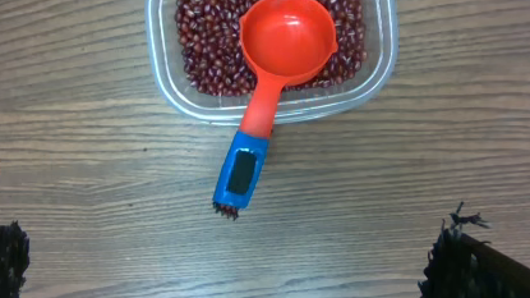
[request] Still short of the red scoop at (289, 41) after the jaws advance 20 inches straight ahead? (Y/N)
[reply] N
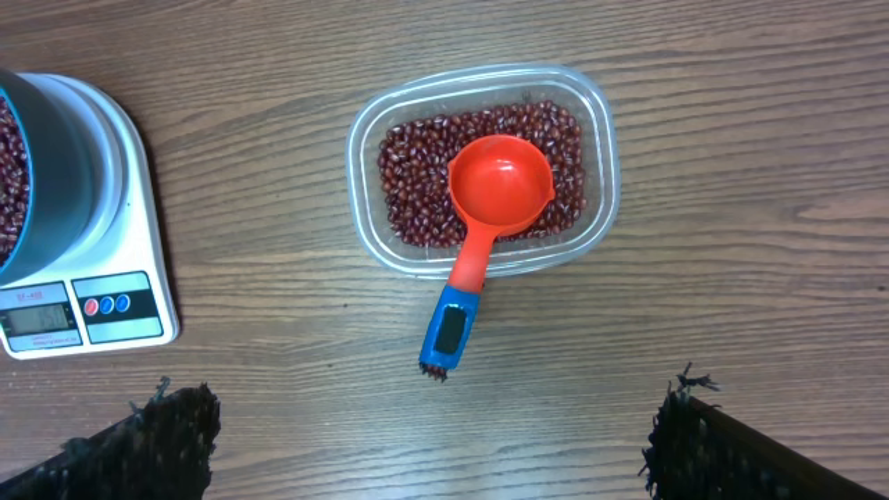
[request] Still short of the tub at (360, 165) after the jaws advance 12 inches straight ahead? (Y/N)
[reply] N
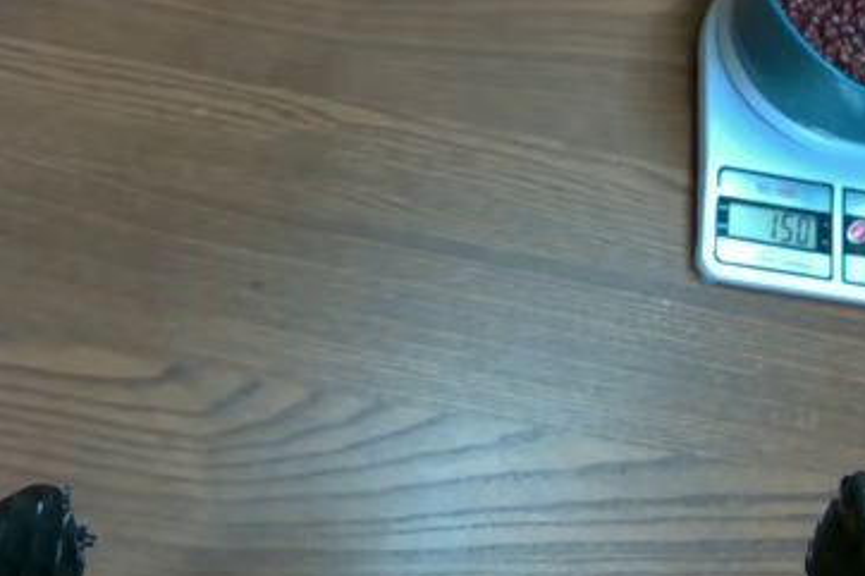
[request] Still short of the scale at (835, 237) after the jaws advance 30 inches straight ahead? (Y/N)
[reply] N
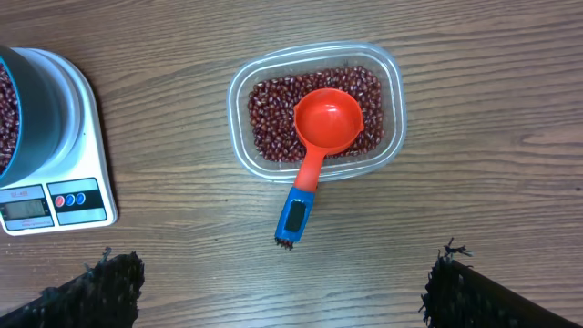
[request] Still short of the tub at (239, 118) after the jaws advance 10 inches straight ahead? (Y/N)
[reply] N
